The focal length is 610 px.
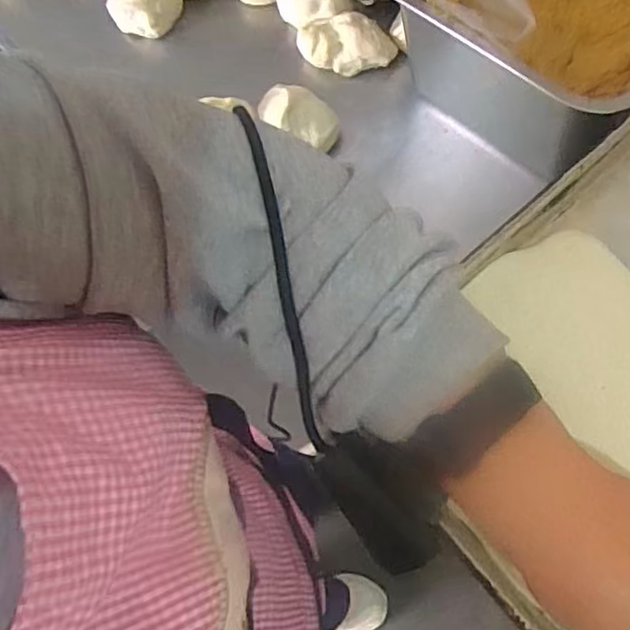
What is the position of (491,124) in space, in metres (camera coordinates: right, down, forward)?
(0.177, -0.190, 0.570)

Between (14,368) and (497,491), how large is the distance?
0.611 ft

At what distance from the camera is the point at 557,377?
0.36m

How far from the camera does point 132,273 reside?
0.841ft

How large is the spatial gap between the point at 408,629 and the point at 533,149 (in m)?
0.99

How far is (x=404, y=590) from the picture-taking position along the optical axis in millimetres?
1222

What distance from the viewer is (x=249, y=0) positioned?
69.7 cm

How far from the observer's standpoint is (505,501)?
259 millimetres

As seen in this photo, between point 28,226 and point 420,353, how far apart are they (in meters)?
0.15

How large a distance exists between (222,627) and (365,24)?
22.68 inches

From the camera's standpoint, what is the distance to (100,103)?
0.752 ft

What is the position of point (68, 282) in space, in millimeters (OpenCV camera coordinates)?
(-86, -14, 246)

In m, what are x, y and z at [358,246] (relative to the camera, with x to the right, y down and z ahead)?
(0.021, -0.030, 0.258)

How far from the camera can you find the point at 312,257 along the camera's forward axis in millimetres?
257

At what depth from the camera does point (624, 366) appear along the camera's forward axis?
0.36 meters

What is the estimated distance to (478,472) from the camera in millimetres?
259

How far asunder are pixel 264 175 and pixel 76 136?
7.1 centimetres
